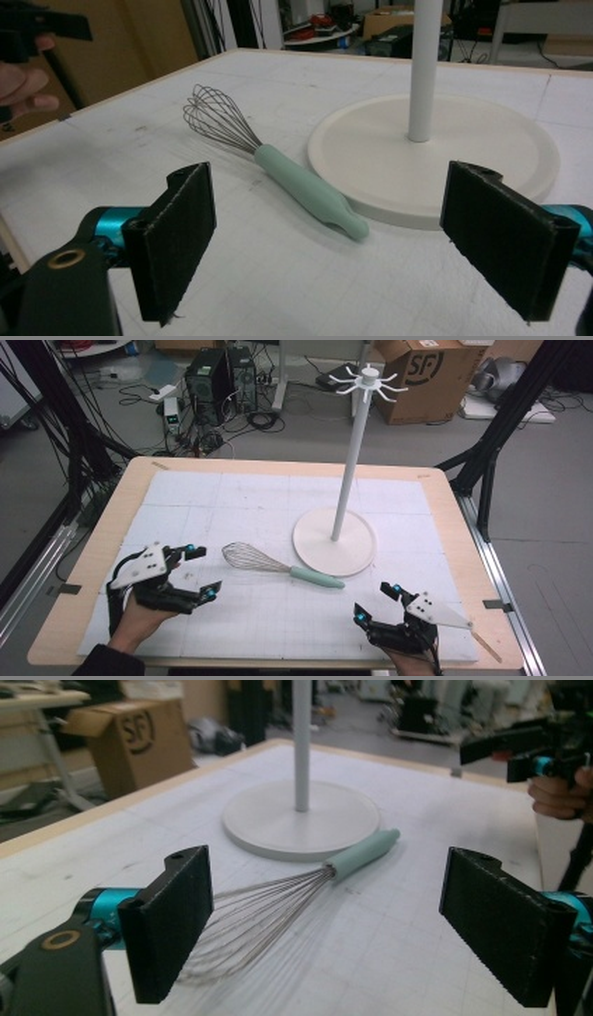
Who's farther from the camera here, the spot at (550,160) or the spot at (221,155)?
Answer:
the spot at (221,155)
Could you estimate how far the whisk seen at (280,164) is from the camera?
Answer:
25.4cm
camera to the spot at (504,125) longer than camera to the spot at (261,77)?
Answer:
no
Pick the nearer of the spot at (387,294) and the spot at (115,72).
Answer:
the spot at (387,294)
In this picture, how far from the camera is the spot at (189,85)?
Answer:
56.0cm
